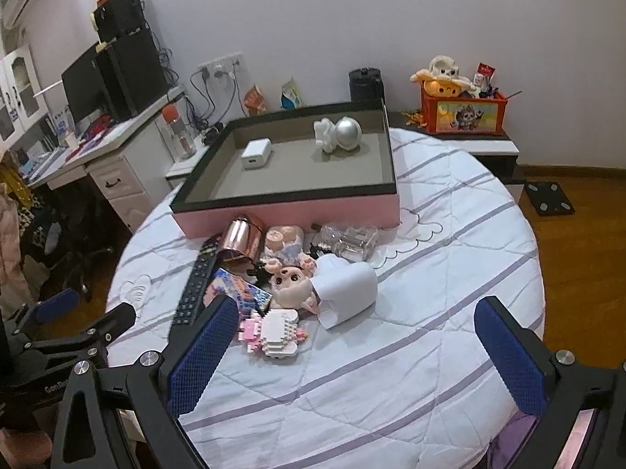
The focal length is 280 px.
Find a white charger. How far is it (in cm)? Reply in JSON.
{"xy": [256, 153], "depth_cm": 41.8}
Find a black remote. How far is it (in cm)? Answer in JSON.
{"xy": [195, 290], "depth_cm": 25.8}
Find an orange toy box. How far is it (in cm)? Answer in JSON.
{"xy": [463, 111], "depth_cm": 96.2}
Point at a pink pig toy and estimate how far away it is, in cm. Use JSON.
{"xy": [291, 283], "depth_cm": 24.2}
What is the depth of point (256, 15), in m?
0.915
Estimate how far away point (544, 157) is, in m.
1.324
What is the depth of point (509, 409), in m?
0.159
